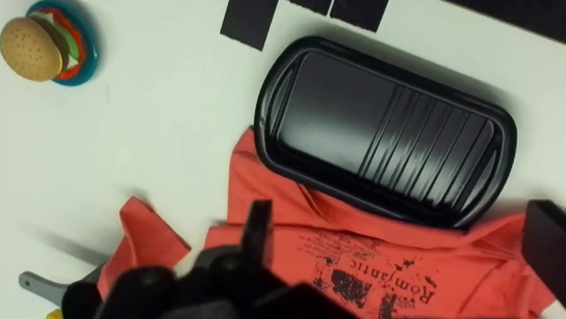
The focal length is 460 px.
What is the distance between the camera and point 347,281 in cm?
55.9

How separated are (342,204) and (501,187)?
0.16m

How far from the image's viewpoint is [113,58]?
54.4 centimetres

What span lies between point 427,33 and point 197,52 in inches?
9.62

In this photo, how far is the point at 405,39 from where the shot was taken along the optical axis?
46.0cm

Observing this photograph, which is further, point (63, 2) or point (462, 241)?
point (63, 2)

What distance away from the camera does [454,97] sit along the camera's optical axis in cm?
44.3

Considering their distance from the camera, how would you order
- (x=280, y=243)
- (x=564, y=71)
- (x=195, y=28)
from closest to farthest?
(x=564, y=71)
(x=195, y=28)
(x=280, y=243)

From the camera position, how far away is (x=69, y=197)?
63.5 centimetres

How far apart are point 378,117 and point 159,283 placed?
399 mm

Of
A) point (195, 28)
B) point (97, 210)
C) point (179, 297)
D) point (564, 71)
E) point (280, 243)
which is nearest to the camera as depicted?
point (179, 297)

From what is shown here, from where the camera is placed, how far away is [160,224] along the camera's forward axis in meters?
0.61

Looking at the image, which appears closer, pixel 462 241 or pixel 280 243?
pixel 462 241

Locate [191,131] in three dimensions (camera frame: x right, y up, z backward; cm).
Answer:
(-10.7, 3.3, -55.1)

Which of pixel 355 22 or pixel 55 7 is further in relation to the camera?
pixel 55 7

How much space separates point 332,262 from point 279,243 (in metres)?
0.07

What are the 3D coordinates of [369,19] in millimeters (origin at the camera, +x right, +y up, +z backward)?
(88, 141, -465)

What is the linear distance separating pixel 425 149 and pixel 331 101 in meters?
0.11

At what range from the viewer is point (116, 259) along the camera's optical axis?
1.862 ft

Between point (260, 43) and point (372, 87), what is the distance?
0.424ft

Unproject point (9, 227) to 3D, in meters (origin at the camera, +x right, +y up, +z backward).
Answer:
(-0.390, -0.098, -0.685)

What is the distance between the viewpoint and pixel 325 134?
1.647ft

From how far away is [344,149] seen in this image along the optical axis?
502 mm
